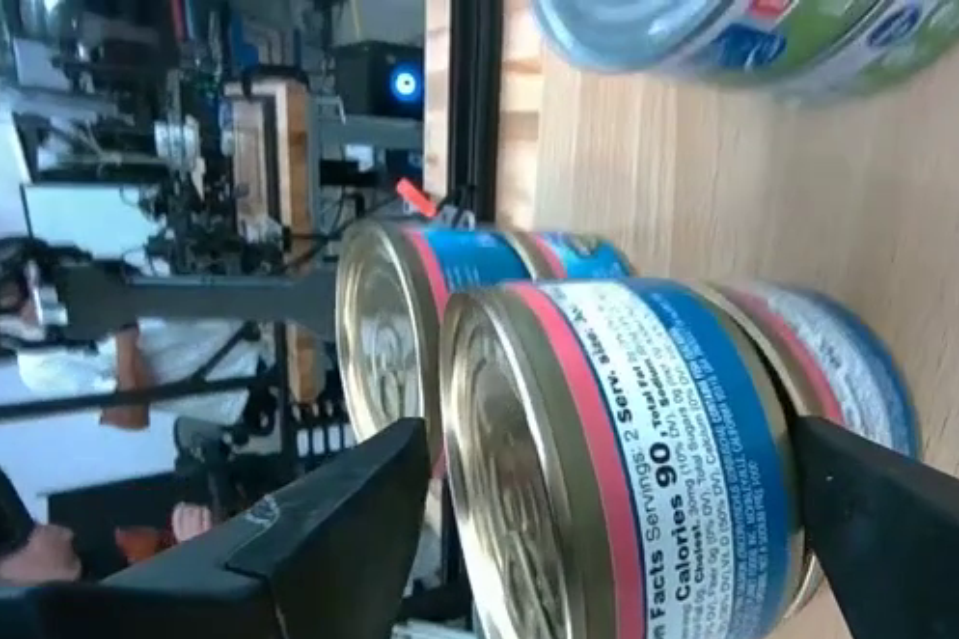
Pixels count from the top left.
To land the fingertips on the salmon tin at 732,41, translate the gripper 0.02 m right, 0.07 m up and 0.03 m forward.
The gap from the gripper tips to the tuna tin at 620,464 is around 0.01 m.
